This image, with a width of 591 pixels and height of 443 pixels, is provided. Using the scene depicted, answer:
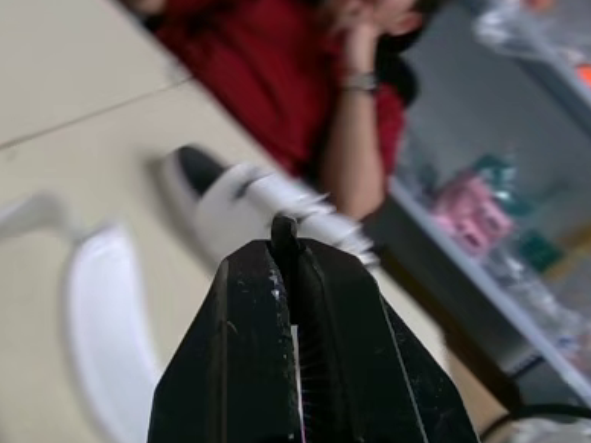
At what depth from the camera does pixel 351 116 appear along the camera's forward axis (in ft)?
3.183

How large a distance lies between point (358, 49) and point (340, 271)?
948mm

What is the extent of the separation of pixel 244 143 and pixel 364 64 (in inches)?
16.88

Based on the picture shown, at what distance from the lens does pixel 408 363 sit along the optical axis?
2.79 inches

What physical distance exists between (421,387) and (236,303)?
0.023 meters

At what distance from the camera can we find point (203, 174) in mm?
388

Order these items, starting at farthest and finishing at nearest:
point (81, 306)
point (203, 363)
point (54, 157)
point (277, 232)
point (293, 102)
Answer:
point (293, 102) > point (54, 157) > point (81, 306) > point (277, 232) > point (203, 363)

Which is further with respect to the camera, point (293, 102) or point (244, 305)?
point (293, 102)

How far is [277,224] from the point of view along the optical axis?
0.099 meters

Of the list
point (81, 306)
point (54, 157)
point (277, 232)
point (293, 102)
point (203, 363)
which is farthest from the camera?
point (293, 102)

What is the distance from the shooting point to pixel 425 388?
0.068 meters

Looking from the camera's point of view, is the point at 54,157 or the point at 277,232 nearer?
the point at 277,232

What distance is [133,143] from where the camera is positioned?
40.9 centimetres

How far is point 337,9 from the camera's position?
1003 millimetres

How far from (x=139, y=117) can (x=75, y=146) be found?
0.109 meters

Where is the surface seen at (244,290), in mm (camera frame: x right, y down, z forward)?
(-7, 9, 76)

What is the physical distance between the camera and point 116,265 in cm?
18.5

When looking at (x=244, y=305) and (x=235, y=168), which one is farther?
(x=235, y=168)

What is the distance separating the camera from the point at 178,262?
34.8 centimetres

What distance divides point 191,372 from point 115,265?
127 mm

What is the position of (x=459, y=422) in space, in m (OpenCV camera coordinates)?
(0.017, 0.021, 0.066)

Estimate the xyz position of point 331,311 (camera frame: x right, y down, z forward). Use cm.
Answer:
(0.4, 1.1, 7.4)

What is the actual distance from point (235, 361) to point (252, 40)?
3.078 ft
